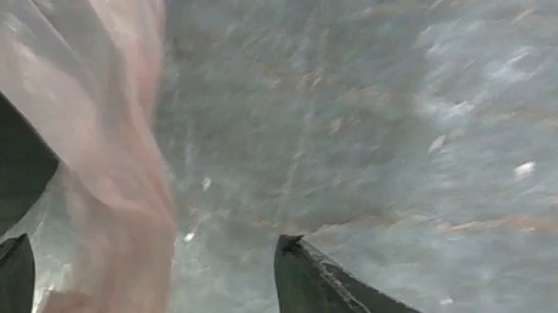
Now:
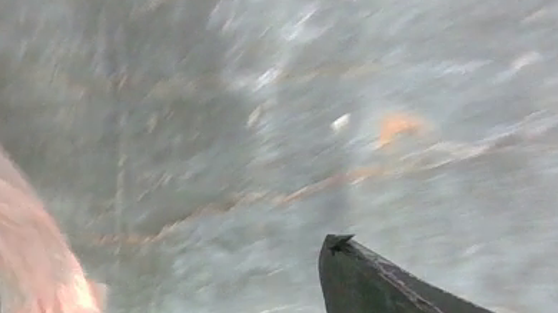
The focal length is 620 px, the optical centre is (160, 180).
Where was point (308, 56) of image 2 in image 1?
[507, 97]
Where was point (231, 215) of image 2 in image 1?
[390, 230]
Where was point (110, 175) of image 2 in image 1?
[283, 165]
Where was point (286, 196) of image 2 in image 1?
[451, 226]
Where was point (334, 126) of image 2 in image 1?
[517, 171]
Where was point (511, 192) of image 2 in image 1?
out of view
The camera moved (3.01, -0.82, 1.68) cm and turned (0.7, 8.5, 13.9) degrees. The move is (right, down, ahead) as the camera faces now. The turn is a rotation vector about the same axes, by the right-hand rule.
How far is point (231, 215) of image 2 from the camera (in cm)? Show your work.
Match in image 1: (390, 230)
Lens distortion: small
Corrected for the turn = (390, 230) rotated by (-0.7, -8.5, -13.9) degrees = (297, 192)
Disparity in x = 297 - 231 = 66 px
Pixels from centre = 297 - 160 = 137 px
Depth = (focal length * move right - pixels from centre * move ahead) / disparity = (620 * 3.01 - 137 * 1.68) / 66 = (1866.2 - 230.16) / 66 = 1636.04 / 66 = 24.8 cm
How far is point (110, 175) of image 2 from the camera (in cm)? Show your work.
Match in image 1: (283, 165)
Lens distortion: small
Corrected for the turn = (283, 165) rotated by (-0.7, -8.5, -13.9) degrees = (184, 155)
Disparity in x = 184 - 110 = 74 px
Pixels from centre = 184 - 160 = 24 px
Depth = (focal length * move right - pixels from centre * move ahead) / disparity = (620 * 3.01 - 24 * 1.68) / 74 = (1866.2 - 40.32) / 74 = 1825.88 / 74 = 24.7 cm
